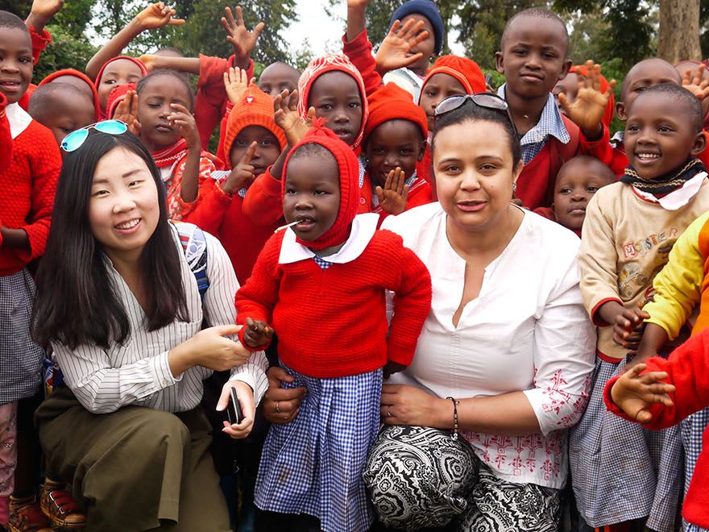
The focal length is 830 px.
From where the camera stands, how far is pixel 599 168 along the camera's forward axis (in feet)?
12.4

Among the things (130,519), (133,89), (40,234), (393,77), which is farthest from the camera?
(393,77)

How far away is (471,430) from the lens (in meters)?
3.12

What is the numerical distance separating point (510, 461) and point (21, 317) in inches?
85.6

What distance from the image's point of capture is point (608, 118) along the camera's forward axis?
437 cm

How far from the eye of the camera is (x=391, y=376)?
3.32 m

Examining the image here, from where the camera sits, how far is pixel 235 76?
16.6ft

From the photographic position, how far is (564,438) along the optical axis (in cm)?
329

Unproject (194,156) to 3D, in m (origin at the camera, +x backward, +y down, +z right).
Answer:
(-4.35, -0.58, -0.84)

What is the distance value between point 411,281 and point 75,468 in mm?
1442

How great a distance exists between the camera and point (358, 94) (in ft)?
14.0

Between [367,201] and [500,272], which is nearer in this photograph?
[500,272]

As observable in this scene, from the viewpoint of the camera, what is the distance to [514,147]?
10.3ft

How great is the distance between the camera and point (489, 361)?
10.3ft

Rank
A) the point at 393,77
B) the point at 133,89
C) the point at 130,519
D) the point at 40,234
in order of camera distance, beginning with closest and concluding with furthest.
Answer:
the point at 130,519, the point at 40,234, the point at 133,89, the point at 393,77

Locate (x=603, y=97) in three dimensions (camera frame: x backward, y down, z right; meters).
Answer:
(-4.02, -0.80, 1.18)

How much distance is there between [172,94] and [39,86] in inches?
28.4

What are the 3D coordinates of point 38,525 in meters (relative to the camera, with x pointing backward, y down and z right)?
(-3.66, 1.17, -1.42)

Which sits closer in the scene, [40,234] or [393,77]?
[40,234]

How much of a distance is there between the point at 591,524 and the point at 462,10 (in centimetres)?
1622

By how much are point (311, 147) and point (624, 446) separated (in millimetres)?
1588

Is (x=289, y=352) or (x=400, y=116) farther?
(x=400, y=116)

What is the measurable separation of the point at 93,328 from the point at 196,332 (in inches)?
16.8
